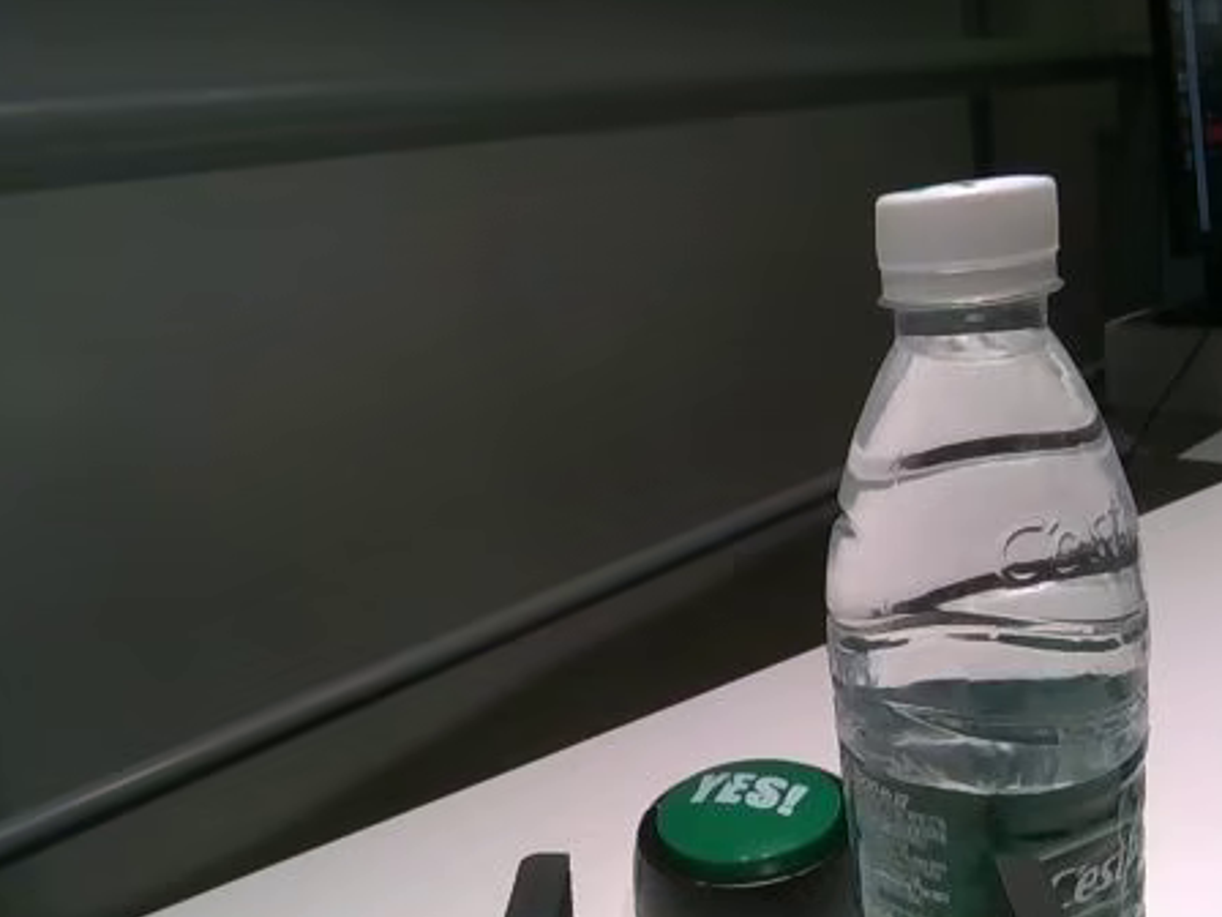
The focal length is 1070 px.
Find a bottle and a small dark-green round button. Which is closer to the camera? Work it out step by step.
Bottle: pixel (986, 599), depth ≈ 18.8 cm
Small dark-green round button: pixel (743, 844), depth ≈ 34.5 cm
Depths: 18.8 < 34.5
Closer to the camera: bottle
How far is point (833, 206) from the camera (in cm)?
117.9
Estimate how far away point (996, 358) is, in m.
0.184
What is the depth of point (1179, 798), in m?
0.398
